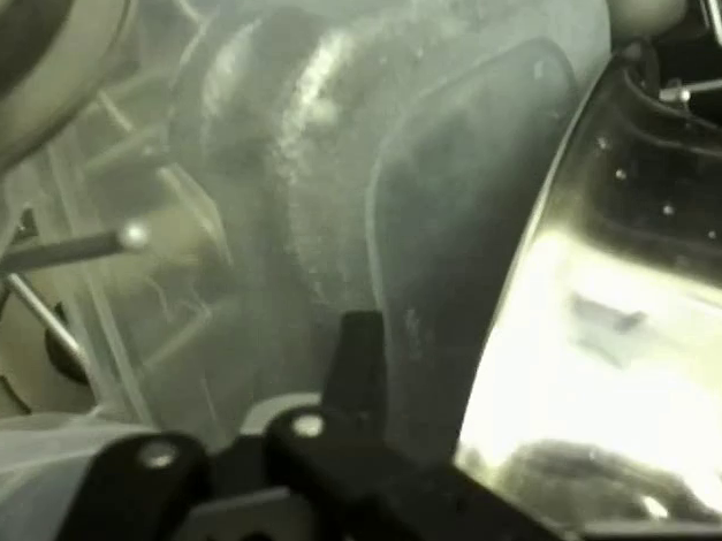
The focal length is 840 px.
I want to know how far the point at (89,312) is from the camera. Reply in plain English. Around 0.174 metres.
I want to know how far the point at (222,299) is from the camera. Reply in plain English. Around 0.165 metres.
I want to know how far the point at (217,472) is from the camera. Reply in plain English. Around 0.116 metres.
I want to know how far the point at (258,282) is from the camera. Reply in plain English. Around 0.161 metres.
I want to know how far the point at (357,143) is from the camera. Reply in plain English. Around 0.156 metres.
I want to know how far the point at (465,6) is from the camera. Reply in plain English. Around 0.167 metres.
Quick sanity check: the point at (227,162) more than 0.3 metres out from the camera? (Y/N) N
